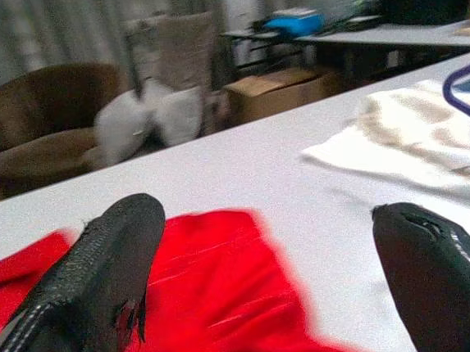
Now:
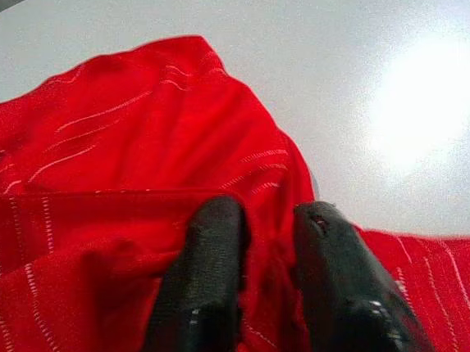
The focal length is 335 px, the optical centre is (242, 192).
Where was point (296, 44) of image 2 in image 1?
[315, 228]
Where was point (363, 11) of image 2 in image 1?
[359, 215]
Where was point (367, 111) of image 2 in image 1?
[350, 280]
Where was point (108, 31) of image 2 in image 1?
[198, 195]
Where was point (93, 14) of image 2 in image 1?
[190, 181]
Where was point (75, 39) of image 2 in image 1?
[176, 196]
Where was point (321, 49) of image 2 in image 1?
[330, 235]
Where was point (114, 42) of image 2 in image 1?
[202, 203]
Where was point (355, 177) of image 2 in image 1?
[335, 317]
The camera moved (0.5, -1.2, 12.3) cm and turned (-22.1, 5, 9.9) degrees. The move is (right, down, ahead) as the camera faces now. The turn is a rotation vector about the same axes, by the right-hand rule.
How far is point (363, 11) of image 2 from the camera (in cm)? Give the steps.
Same point in image 1: (359, 215)
Lens distortion: small
With the camera's turn undone = (359, 215) rotated by (22.1, -5, -9.9) degrees = (324, 65)
Disparity in y = 65 − 11 = 54 px
Pixels from centre = 65 − 192 = -127 px
Depth = (focal length × move down − pixels from centre × move ahead) ÷ disparity = (335 × (-1.2) − (-127) × 12.3) ÷ 54 = (-402 − (-1562.1)) ÷ 54 = 1160.1 ÷ 54 = 21.5 cm
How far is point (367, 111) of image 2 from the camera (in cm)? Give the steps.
Same point in image 1: (350, 280)
Lens distortion: small
With the camera's turn undone = (350, 280) rotated by (22.1, -5, -9.9) degrees = (319, 132)
Disparity in x = 319 − 367 = -48 px
Pixels from centre = 319 − 242 = 77 px
Depth = (focal length × move right − pixels from centre × move ahead) ÷ disparity = (335 × 0.5 − 77 × 12.3) ÷ (-48) = (167.5 − 947.1) ÷ (-48) = -779.6 ÷ (-48) = 16.2 cm
